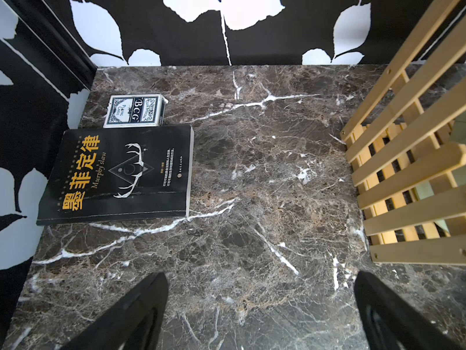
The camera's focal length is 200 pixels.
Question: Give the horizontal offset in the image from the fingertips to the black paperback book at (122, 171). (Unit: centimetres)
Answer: left by 21.5 centimetres

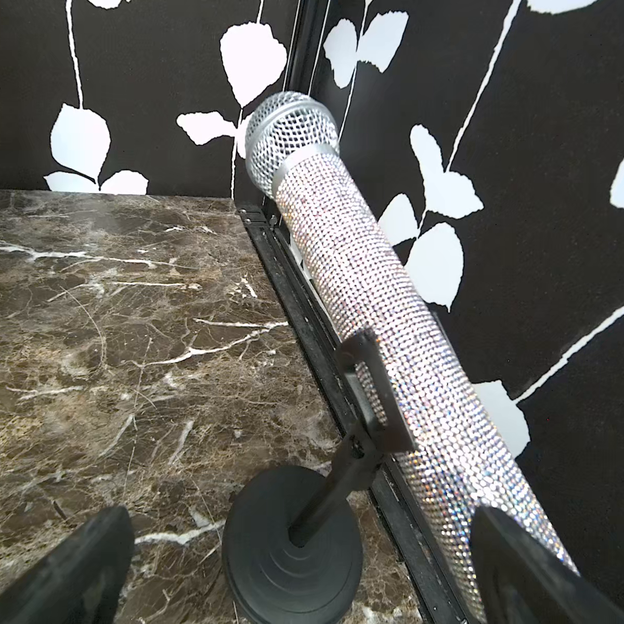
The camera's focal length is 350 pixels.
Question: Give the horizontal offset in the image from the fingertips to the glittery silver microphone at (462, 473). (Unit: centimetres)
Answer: right by 5.8 centimetres

